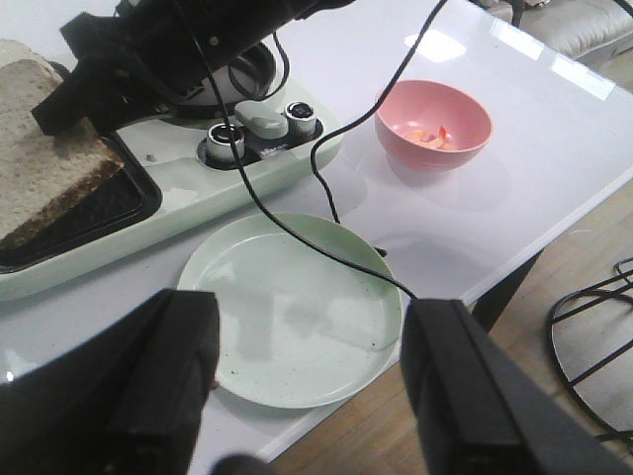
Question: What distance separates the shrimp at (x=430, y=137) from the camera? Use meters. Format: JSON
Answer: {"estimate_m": 0.59}

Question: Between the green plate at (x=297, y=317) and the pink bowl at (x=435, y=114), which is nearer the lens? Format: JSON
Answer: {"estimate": "green plate"}

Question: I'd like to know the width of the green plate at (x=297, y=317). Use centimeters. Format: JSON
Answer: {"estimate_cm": 18}

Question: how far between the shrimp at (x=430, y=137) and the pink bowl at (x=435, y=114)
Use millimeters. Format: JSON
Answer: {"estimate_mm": 34}

